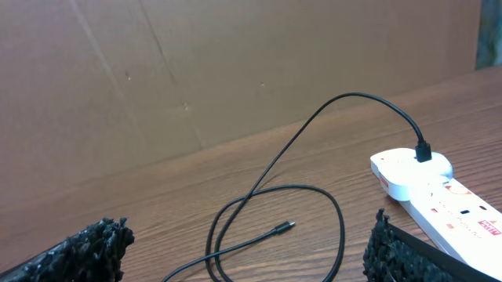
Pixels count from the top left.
Suppose the connector at (422, 148) gets flicked horizontally so it leaves the picture as soon as possible. Does it go right or left?
=> Right
Scrolling through this picture from its upper end, which of the white socket strip at (456, 218) or the connector at (422, 148) do you come across first?
=> The connector
If the gripper shifted slightly left, as seen from its camera, would its distance to the connector at (422, 148) become larger or smaller?
=> Larger
If the items were listed from top to bottom as they appear in the image, would the white socket strip at (456, 218) come after the connector at (422, 148)?
=> Yes
